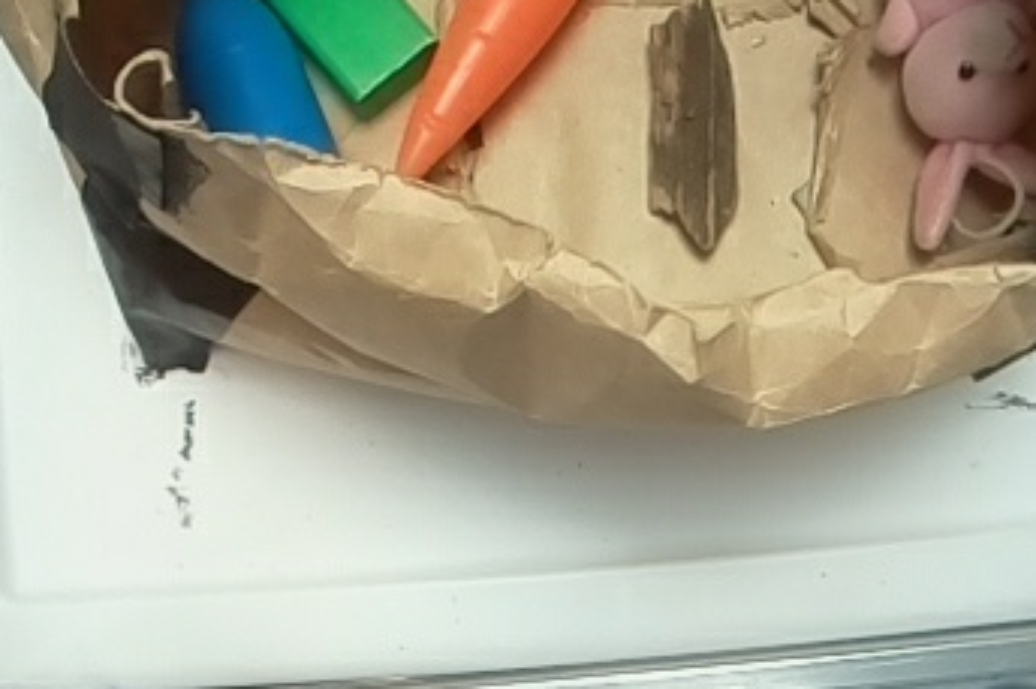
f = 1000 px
Query: How far into the scene is the wood chip at column 694, row 124, counting from the camera, in mm? Digits only.
Result: 291
Query: Along its longest axis, how long is the wood chip at column 694, row 124, in mm? Digits only.
Result: 74
Query: Quick check: width of the wood chip at column 694, row 124, in mm? Digits only.
Result: 26
